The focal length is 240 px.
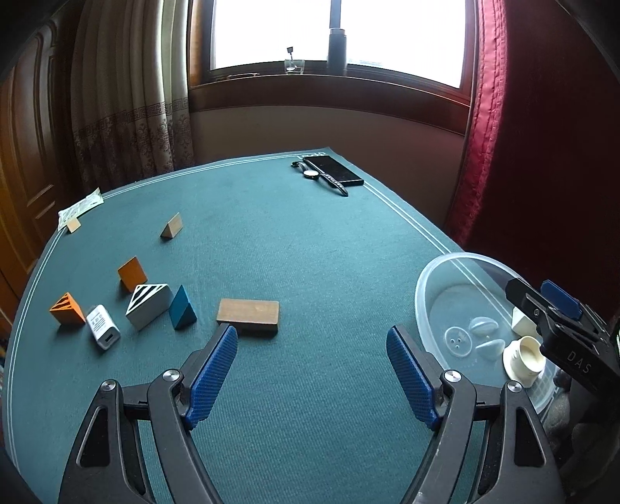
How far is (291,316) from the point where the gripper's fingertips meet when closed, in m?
0.105

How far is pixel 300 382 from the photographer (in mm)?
183

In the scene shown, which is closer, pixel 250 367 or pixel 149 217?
pixel 250 367

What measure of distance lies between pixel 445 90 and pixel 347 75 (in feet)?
1.180

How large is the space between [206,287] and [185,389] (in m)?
0.201

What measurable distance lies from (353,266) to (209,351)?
0.735 ft

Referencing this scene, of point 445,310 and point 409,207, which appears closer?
point 445,310

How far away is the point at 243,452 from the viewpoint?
13.3 centimetres

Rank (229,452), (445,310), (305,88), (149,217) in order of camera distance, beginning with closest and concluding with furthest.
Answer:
1. (229,452)
2. (445,310)
3. (149,217)
4. (305,88)

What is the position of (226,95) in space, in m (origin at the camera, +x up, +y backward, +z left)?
(0.607, -0.672, 0.306)

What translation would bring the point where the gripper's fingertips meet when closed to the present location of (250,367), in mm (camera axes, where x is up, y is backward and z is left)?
(-57, -59, 52)

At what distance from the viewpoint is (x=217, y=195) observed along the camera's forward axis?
409 millimetres

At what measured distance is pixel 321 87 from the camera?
61.3cm

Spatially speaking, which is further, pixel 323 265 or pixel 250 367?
pixel 323 265

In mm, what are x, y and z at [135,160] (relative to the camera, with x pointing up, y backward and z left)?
(427, -733, 732)

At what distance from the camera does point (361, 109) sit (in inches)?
25.06

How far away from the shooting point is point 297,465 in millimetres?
130

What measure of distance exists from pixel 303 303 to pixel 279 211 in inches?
7.22

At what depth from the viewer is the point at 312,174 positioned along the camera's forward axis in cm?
47.0

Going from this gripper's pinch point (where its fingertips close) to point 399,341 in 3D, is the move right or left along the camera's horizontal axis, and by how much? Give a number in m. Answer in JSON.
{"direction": "right", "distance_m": 0.040}

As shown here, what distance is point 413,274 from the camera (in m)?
0.285

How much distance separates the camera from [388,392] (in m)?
0.177

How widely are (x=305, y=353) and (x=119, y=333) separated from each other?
200 millimetres

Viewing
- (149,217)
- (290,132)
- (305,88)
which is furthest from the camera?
(290,132)

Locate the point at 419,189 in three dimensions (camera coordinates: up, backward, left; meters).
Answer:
(0.258, -0.756, -0.388)

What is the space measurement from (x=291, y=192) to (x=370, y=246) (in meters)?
0.186

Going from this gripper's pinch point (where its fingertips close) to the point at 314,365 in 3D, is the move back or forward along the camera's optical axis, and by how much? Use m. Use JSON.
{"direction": "forward", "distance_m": 0.065}
